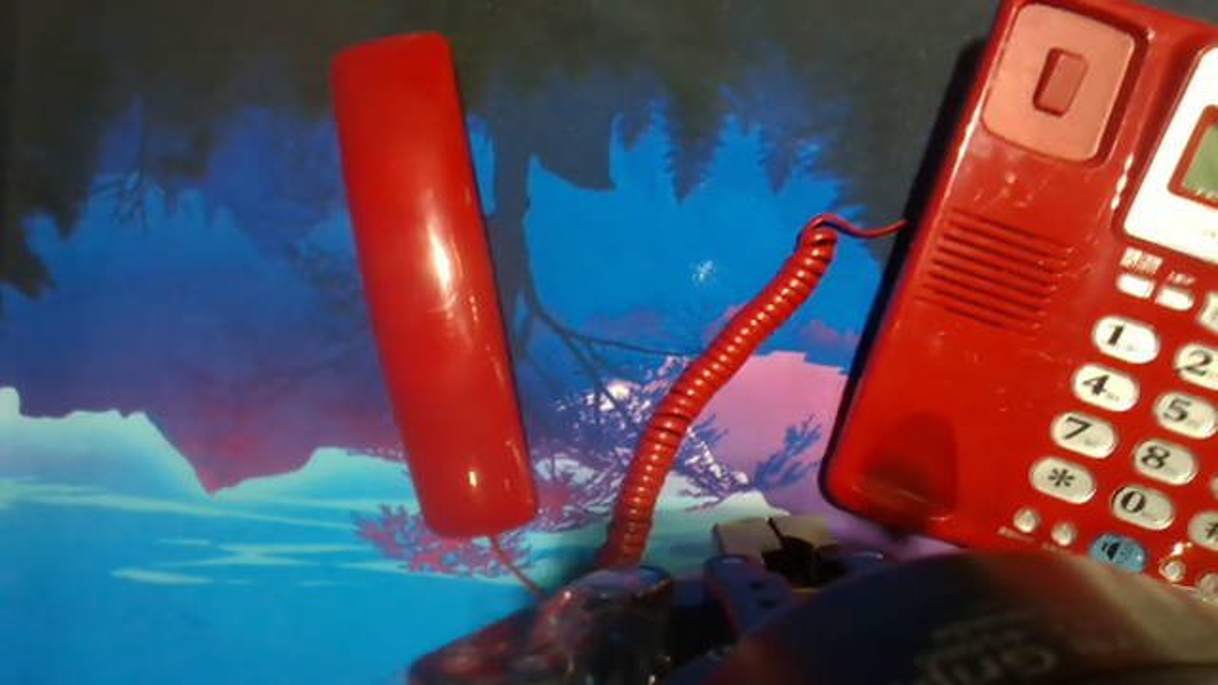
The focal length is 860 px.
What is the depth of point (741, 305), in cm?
35.6
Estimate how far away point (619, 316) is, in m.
0.356
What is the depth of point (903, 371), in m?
0.321
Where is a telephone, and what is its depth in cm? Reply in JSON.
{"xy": [1024, 434], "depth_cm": 31.7}
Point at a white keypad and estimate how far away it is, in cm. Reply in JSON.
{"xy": [1144, 507], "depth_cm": 31.6}
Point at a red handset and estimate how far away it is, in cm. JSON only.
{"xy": [404, 143], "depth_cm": 32.3}
